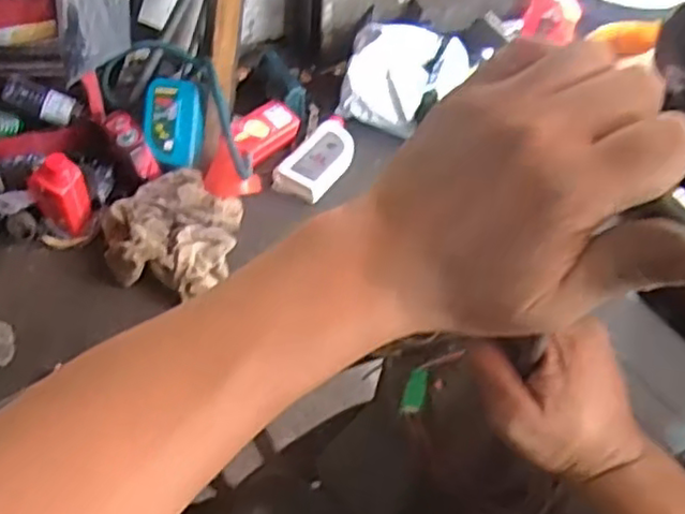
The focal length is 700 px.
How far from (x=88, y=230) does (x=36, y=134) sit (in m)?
0.256

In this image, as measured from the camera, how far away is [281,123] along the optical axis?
157.1 cm

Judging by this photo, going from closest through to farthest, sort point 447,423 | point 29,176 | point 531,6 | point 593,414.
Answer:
point 593,414
point 447,423
point 29,176
point 531,6

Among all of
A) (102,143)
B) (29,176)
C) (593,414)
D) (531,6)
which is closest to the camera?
(593,414)

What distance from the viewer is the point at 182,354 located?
25.1 cm

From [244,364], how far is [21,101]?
139.9cm

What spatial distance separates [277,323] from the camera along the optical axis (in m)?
0.256

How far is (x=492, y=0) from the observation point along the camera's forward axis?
1.831 meters

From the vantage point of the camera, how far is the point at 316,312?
0.260 m

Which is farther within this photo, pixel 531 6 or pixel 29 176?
pixel 531 6

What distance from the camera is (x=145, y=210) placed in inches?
53.76

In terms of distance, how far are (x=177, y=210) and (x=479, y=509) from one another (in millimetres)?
1027

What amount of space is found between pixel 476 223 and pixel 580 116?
5.2 centimetres

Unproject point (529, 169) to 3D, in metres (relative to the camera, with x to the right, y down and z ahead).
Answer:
(0.062, -0.030, 0.250)

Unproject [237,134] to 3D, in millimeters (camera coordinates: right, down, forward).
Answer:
(-236, -270, 1519)

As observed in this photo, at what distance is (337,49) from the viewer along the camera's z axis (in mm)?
1812

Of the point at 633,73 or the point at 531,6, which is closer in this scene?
the point at 633,73

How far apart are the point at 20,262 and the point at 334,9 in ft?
3.152

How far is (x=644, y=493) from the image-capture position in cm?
37.9

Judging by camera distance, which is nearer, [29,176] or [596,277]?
[596,277]

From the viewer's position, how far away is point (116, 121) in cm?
134.5

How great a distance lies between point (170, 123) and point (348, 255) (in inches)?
49.96

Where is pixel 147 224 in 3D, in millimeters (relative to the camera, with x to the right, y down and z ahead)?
(-393, -65, 1356)
